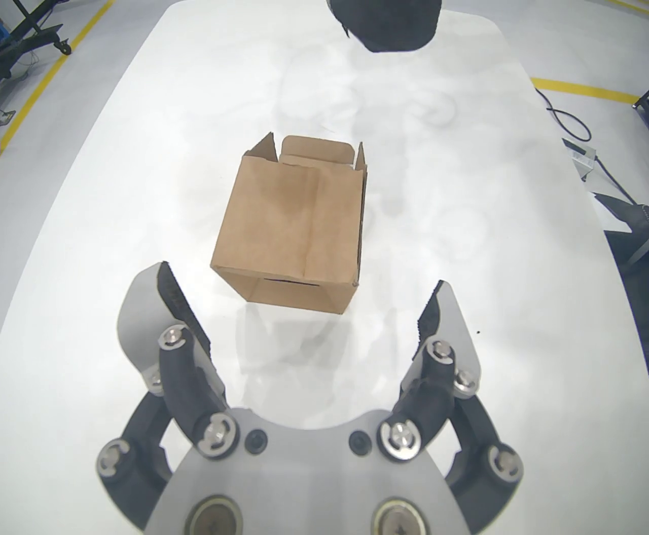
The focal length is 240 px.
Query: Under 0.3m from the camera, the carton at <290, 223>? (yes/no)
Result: yes
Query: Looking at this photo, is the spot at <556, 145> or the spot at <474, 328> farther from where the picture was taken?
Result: the spot at <556, 145>
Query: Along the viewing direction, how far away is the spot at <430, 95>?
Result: 0.304m
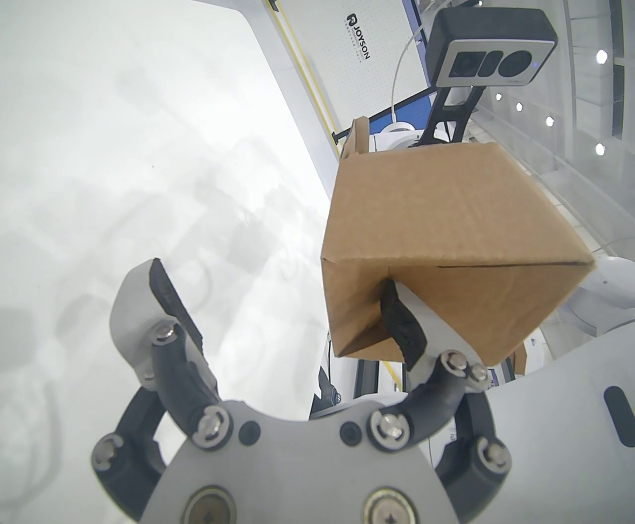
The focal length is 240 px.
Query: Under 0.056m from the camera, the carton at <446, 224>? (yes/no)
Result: no
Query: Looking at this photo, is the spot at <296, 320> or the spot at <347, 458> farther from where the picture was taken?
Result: the spot at <296, 320>
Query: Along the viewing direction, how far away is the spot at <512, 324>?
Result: 0.099m
